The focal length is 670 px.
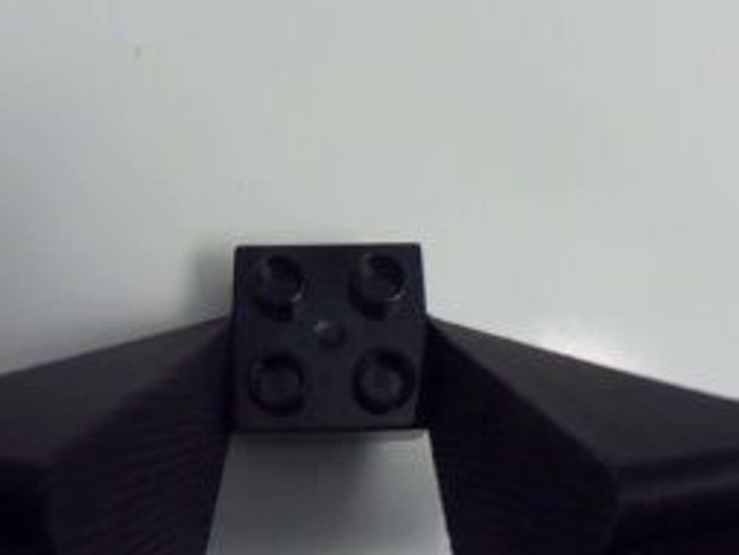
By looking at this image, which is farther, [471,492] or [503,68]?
[503,68]

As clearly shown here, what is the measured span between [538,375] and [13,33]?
0.423ft

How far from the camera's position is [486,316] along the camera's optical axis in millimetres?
134

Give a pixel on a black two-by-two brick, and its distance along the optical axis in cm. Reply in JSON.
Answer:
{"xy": [328, 331], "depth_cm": 10.9}

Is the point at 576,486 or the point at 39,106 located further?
the point at 39,106

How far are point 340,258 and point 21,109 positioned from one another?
77 mm

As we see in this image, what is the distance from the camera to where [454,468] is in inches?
3.59

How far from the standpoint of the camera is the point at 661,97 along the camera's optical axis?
149 mm

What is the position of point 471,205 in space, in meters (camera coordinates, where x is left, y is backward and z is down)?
(-0.021, -0.137, -0.015)

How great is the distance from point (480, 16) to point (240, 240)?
0.075 metres

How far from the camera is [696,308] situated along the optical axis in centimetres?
14.3

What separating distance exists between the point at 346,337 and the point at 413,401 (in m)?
0.015

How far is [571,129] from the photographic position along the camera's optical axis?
0.144 metres

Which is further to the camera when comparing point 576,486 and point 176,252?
point 176,252

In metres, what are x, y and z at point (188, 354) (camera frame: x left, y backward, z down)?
(0.023, -0.083, 0.010)

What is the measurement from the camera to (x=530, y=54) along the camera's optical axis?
0.476 ft

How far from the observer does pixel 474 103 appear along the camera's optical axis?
5.54 inches

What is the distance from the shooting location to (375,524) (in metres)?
0.125
